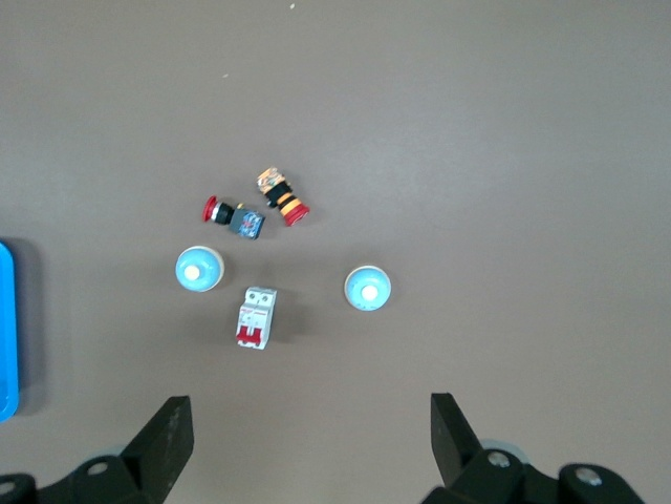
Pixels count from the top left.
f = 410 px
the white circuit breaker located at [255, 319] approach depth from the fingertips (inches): 13.8
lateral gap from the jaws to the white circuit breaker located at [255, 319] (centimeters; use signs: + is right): -9.2
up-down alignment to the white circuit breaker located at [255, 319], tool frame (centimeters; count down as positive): 6.6
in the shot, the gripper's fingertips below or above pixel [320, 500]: above
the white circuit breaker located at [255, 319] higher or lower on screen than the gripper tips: higher
